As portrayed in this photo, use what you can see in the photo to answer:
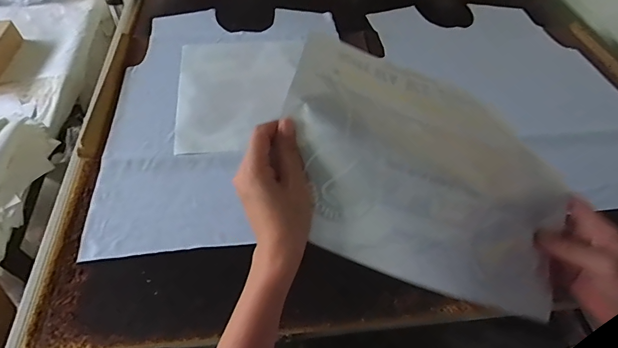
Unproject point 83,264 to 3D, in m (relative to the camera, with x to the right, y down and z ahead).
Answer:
(-0.346, 0.139, 0.591)

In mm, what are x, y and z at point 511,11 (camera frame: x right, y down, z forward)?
(591, -474, 1124)

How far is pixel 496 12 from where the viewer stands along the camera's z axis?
3.674ft

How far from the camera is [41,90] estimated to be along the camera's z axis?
45.89 inches

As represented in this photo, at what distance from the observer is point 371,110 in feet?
1.32

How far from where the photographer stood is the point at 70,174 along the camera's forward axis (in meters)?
0.70

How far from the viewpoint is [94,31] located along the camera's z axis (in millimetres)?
1409

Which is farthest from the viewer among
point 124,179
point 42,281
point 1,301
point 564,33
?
point 564,33

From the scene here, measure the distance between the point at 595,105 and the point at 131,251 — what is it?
1.11 metres

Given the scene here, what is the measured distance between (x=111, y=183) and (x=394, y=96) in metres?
0.52

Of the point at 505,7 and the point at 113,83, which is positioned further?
the point at 505,7

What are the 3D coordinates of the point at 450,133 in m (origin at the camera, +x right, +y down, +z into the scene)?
(0.161, -0.046, 0.435)

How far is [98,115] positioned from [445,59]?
3.102 ft

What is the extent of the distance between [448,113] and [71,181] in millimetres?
641

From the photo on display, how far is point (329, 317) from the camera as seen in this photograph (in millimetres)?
558

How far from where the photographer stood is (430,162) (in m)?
0.37

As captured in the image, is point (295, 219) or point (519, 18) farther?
point (519, 18)

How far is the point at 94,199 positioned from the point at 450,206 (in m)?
0.59

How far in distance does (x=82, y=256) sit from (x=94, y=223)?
5.8 centimetres

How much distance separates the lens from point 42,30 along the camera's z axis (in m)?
1.38

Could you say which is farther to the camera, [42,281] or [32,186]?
[32,186]

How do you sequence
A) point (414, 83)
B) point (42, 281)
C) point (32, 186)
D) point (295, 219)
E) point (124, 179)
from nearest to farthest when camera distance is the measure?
point (295, 219) < point (414, 83) < point (42, 281) < point (124, 179) < point (32, 186)

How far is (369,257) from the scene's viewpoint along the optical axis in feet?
1.18
